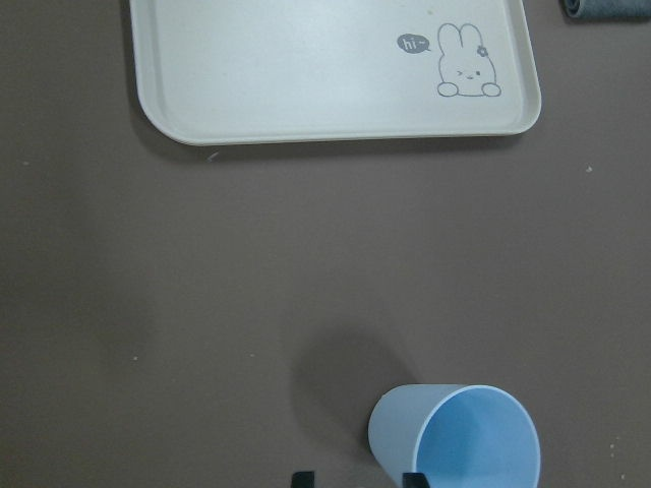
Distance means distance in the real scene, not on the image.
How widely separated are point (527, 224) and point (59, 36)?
0.352 m

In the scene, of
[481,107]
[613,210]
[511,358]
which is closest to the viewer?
[511,358]

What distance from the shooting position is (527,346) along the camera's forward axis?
1.174 feet

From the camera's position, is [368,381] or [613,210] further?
[613,210]

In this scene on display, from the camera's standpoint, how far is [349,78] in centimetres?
34.4

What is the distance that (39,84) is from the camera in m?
0.279

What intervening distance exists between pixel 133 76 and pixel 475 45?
265mm

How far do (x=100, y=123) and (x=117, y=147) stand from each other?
0.058 feet

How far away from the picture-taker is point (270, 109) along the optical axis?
321mm

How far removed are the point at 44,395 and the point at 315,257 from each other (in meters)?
0.174

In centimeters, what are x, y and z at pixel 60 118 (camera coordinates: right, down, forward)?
(-15.7, -7.6, 28.0)

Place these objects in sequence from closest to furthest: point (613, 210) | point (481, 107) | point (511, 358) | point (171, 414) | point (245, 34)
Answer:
point (171, 414) → point (245, 34) → point (511, 358) → point (481, 107) → point (613, 210)

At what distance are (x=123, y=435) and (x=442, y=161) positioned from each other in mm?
281

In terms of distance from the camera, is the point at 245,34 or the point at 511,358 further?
the point at 511,358

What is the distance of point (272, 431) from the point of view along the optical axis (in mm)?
290

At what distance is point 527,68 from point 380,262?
0.715 ft

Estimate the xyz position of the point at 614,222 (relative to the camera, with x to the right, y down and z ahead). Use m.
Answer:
(0.248, -0.021, 0.405)

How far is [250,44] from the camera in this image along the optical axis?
32.4cm

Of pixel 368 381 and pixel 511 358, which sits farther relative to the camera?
pixel 511 358

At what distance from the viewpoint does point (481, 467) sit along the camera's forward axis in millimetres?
283

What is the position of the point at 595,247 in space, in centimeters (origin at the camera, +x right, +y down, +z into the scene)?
(22.5, 0.1, 39.4)

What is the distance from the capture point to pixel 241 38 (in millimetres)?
323

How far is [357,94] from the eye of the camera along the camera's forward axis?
344mm
